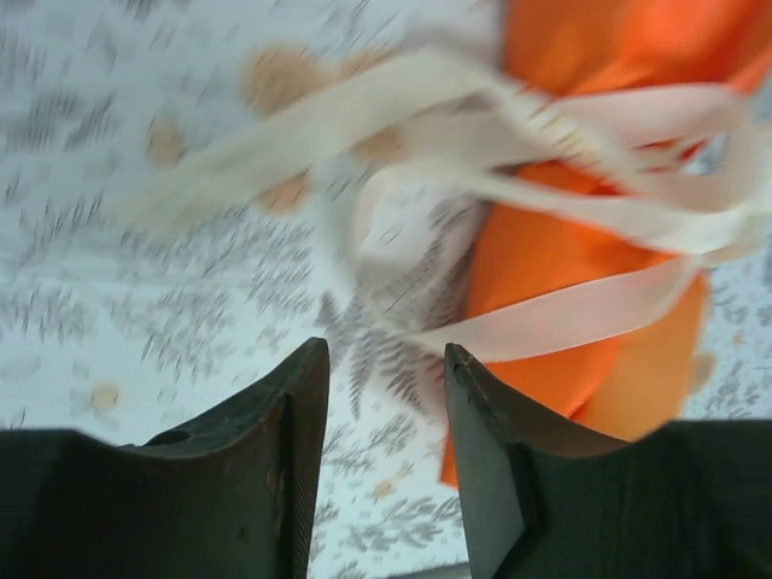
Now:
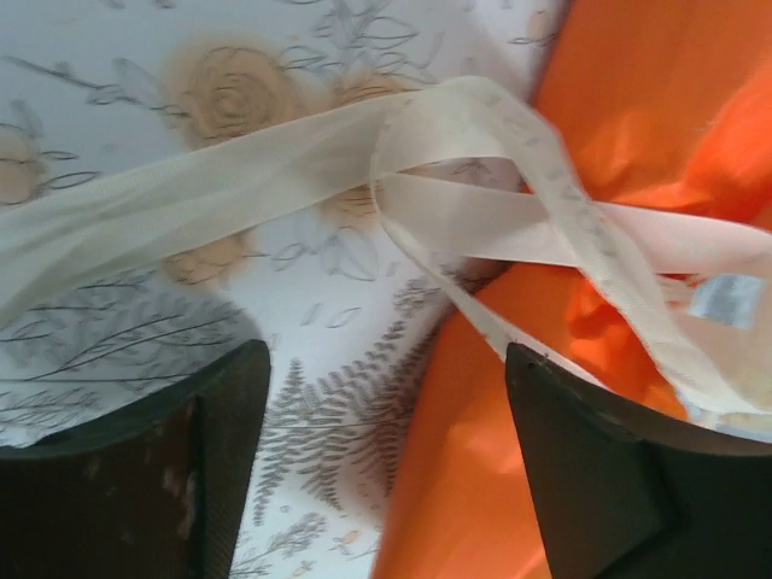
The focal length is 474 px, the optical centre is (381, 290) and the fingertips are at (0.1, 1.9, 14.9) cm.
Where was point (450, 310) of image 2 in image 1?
[477, 227]
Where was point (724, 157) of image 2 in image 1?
[657, 31]
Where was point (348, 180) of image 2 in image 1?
[359, 132]
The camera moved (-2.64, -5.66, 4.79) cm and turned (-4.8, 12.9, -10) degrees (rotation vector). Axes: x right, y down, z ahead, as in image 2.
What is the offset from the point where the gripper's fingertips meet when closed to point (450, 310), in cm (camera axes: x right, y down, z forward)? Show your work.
In image 1: (477, 227)
Lens distortion: small
Corrected for the turn = (477, 227) rotated by (4.8, -12.9, 10) degrees = (383, 196)
Disparity in y = 196 - 310 = -114 px
Pixels from centre = 196 - 290 = -94 px
Depth = (focal length · move down - pixels from centre · move ahead) / disparity = (474 · (-5.66) - (-94) · 4.79) / (-114) = (-2682.84 - (-450.26)) / (-114) = -2232.58 / (-114) = 19.6 cm
Right of the camera = (x - centre x) · depth / focal length = (450 - 381) · 19.6 / 474 = 2.9 cm
Down from the camera = (y - centre y) · depth / focal length = (310 - 290) · 19.6 / 474 = 0.8 cm
Offset = (right, down, depth) - fingertips = (2.9, 0.8, 19.6) - (0.1, 1.9, 14.9) = (2.8, -1.1, 4.7) cm
If I closed now, would that point be between the fingertips? no
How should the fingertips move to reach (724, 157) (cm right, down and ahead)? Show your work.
In image 1: (657, 31)
Lens distortion: small
Corrected for the turn = (657, 31) rotated by (4.8, -12.9, 10) degrees = (577, 49)
Disparity in x = 577 - 724 = -147 px
Pixels from centre = 577 - 381 = 196 px
Depth = (focal length · move right - pixels from centre · move ahead) / disparity = (474 · (-2.64) - 196 · 4.79) / (-147) = (-1251.36 - 938.84) / (-147) = -2190.2 / (-147) = 14.9 cm
Right of the camera = (x - centre x) · depth / focal length = (724 - 381) · 14.9 / 474 = 10.8 cm
Down from the camera = (y - centre y) · depth / focal length = (157 - 290) · 14.9 / 474 = -4.2 cm
Offset = (right, down, depth) - fingertips = (10.8, -4.2, 14.9) - (0.1, 1.9, 14.9) = (10.7, -6.1, 0.0) cm
If I closed now, would that point be between the fingertips? no
